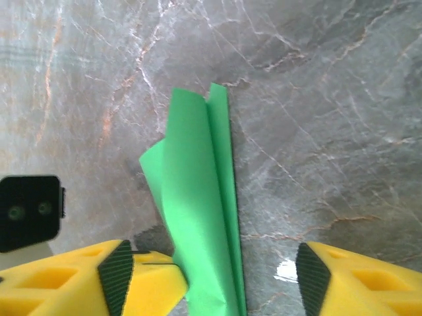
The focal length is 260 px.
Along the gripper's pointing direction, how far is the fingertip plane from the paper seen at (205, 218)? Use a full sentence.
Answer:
Counting only the direction the gripper points, the paper seen at (205, 218) is ahead of the jaw tips by 0.9 inches.
